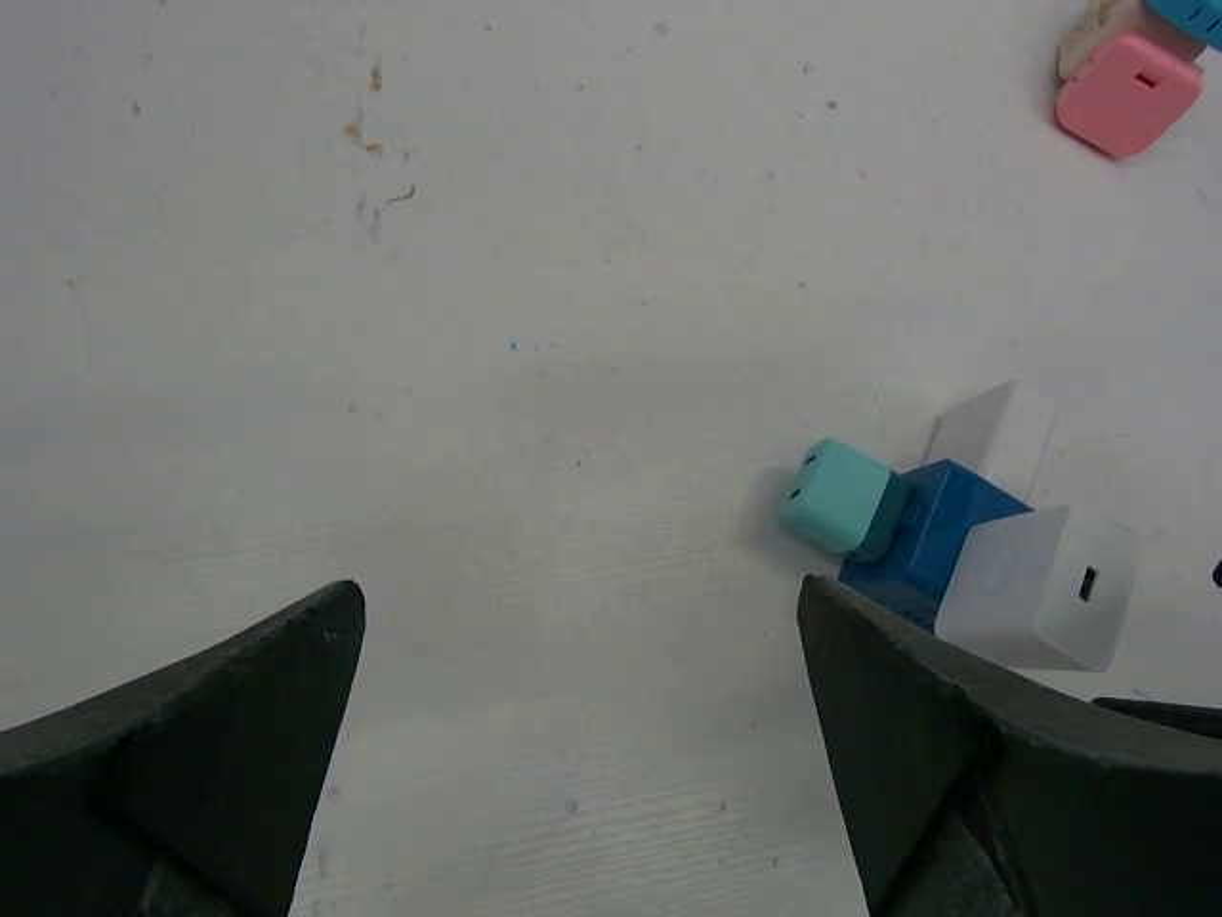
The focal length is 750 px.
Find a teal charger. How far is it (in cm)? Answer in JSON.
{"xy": [846, 505], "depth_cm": 31.8}
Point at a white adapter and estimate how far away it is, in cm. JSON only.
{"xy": [999, 430], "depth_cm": 33.5}
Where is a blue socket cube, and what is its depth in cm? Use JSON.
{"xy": [951, 497], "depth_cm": 30.8}
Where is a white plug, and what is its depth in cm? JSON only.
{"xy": [1041, 583], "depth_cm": 24.8}
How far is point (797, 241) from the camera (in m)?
0.400
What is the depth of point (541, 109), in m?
0.382
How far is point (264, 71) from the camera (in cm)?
35.0
